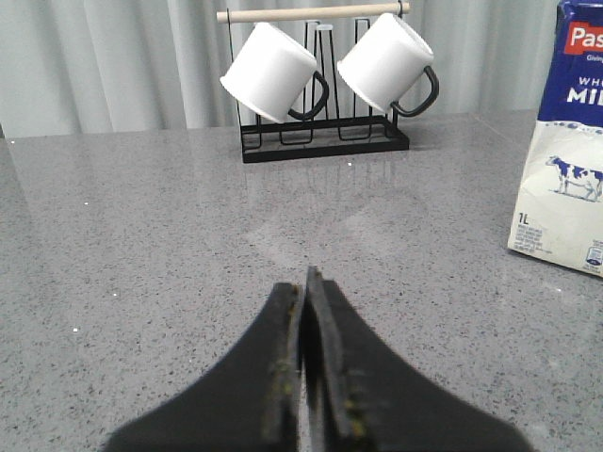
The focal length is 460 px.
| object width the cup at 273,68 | 0.123 meters. |
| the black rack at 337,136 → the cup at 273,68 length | 0.192 meters. |
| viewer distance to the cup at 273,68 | 0.526 meters. |
